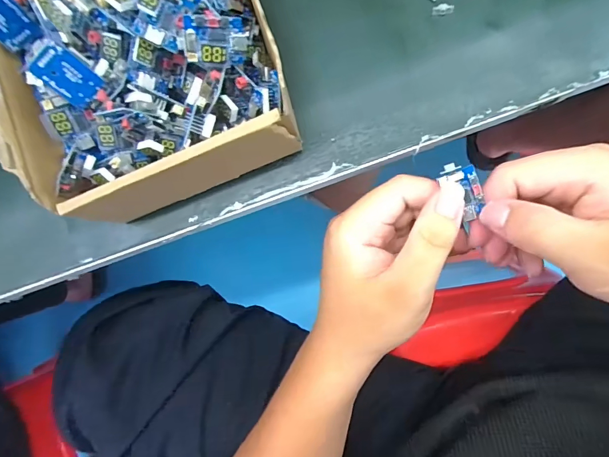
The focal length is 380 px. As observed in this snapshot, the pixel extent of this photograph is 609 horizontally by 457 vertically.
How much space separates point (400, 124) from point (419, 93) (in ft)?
0.073

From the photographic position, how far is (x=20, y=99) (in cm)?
22.3

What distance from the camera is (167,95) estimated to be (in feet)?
0.702

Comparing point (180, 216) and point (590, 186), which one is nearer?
point (590, 186)

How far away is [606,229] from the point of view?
18.1cm

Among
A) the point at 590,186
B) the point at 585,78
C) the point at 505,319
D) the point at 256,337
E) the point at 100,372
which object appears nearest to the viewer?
the point at 590,186

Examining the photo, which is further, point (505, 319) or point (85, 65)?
point (505, 319)

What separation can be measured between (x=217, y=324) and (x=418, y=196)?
27.3cm

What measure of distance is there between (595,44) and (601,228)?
4.38 inches

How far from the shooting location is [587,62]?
0.214 meters

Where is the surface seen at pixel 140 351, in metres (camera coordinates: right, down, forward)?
(-0.157, 0.118, 0.370)

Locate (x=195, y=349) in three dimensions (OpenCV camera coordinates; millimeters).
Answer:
(-106, 118, 373)

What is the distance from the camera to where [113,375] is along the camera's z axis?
35.9 cm

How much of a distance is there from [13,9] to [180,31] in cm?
10.3

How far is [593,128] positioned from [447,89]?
535 millimetres

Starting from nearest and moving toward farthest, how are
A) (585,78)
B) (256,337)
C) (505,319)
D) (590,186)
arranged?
(590,186) → (585,78) → (256,337) → (505,319)

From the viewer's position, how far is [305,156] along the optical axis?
24.0 cm

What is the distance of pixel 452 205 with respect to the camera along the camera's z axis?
0.675 ft

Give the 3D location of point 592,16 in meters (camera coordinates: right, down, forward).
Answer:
(0.164, -0.120, 0.215)

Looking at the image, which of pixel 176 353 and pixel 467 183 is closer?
pixel 467 183

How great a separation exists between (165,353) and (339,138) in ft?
0.869

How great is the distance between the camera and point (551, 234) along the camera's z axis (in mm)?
186

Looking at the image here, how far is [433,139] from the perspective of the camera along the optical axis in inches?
8.97
